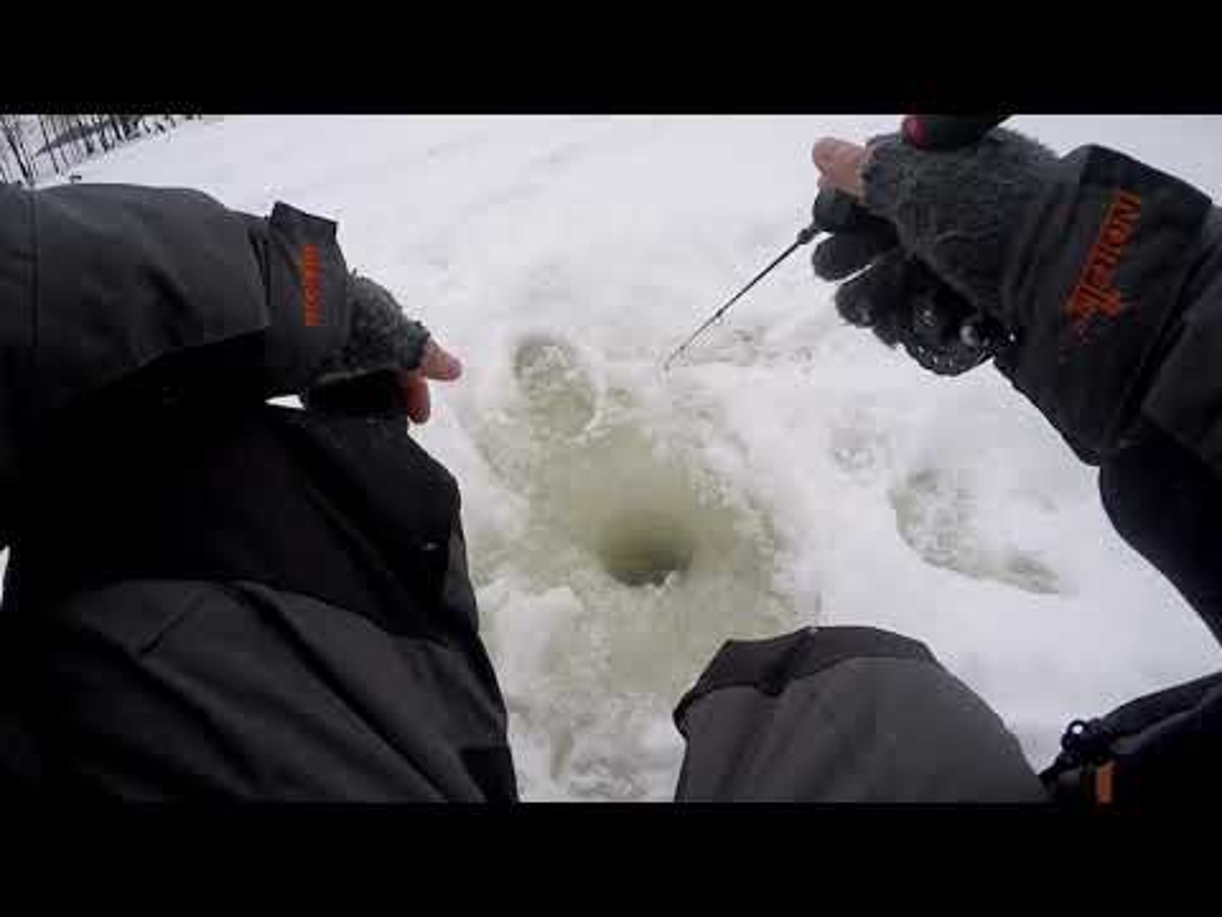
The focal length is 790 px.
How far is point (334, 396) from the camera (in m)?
0.724
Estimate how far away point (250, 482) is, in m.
0.548
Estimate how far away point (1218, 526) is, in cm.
40.2
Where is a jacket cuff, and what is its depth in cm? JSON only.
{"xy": [304, 296], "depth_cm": 59.6}
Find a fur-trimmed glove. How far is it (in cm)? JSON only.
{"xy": [370, 355], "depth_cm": 69.8}
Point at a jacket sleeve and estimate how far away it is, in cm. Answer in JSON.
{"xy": [1106, 299], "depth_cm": 43.8}
